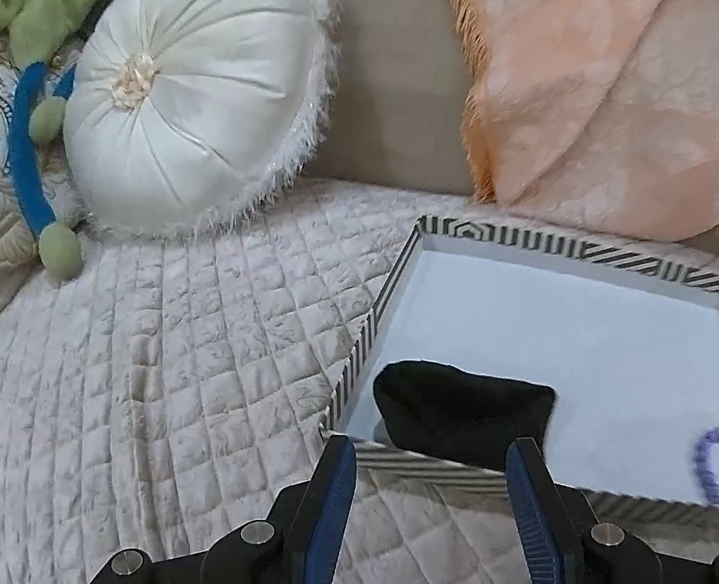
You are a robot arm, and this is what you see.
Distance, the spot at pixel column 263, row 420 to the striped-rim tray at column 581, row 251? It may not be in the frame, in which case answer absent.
About 29.0 centimeters.

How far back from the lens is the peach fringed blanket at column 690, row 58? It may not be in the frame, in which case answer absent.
About 31.3 centimeters.

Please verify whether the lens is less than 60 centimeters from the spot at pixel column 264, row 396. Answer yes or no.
Yes.

